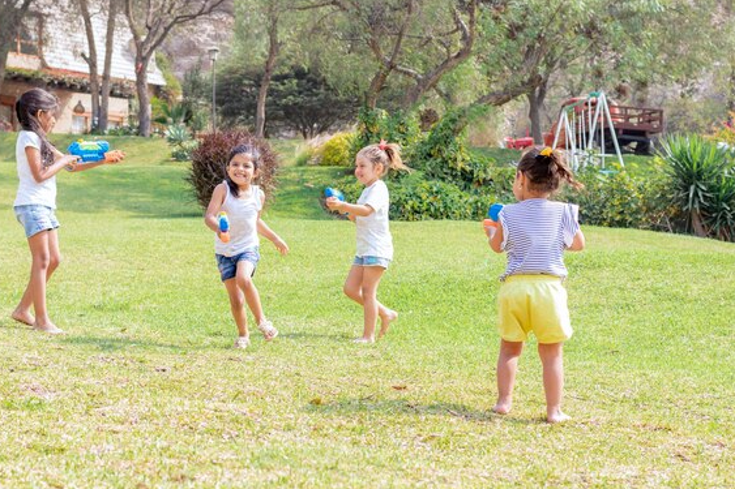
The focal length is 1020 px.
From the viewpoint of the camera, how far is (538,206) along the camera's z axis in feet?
16.7

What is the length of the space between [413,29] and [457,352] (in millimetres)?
16495

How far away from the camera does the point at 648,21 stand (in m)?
26.9

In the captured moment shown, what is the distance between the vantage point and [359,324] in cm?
913

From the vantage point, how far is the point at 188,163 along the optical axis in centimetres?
2967

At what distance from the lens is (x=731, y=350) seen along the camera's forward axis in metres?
8.11

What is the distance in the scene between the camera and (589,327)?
9082 millimetres

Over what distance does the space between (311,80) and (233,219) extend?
42.8 m

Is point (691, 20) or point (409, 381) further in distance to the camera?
point (691, 20)

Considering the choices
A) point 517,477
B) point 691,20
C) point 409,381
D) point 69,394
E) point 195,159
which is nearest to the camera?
point 517,477

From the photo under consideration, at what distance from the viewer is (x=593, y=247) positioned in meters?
15.0

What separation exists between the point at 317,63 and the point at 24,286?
19443 mm

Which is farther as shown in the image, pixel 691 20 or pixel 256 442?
pixel 691 20

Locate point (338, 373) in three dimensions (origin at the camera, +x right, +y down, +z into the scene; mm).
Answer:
(-170, 763, 6049)

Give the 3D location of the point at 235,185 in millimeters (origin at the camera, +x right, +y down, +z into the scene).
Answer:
(-919, -409, 7139)

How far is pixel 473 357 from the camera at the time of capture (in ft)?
24.3

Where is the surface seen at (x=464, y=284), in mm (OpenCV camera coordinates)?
(1006, 422, 10670)

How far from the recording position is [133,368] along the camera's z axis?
5564mm

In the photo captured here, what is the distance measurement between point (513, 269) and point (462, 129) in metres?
17.3

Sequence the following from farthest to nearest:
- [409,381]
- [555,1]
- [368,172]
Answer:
1. [555,1]
2. [368,172]
3. [409,381]

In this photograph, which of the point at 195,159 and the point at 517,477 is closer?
the point at 517,477

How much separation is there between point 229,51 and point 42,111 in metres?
44.6

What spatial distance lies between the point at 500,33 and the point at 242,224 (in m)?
18.2
